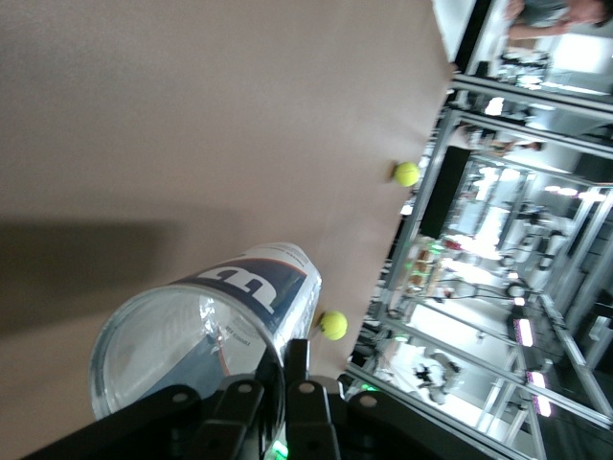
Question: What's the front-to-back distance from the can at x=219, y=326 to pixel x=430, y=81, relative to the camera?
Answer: approx. 0.801 m

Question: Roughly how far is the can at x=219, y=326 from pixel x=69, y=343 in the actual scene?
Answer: approx. 0.129 m

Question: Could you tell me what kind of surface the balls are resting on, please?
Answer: A plain, beige-brown tabletop

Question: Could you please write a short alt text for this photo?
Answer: A dark gripper at a clear container with a blue and white label, with two yellow-green balls on a plain tabletop.

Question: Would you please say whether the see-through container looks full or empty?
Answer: It looks empty

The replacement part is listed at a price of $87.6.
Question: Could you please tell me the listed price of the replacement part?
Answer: $87.6

